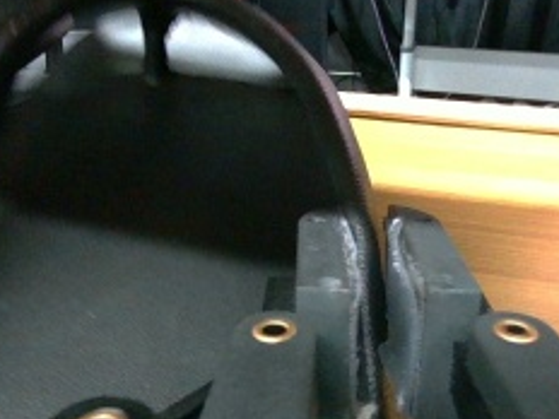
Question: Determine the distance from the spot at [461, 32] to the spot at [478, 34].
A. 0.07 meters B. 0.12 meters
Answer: A

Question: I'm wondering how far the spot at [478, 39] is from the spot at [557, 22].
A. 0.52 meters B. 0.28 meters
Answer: B

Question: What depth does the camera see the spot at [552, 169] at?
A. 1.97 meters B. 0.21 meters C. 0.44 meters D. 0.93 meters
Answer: B

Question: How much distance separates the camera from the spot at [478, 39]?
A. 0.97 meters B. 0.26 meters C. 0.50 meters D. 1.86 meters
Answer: D

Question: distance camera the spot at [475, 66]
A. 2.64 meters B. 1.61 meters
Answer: B

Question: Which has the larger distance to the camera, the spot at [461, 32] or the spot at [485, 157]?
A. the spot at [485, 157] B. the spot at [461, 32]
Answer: B

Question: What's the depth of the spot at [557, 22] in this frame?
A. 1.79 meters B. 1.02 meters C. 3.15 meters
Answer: A

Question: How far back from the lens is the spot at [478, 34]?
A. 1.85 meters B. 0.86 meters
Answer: A

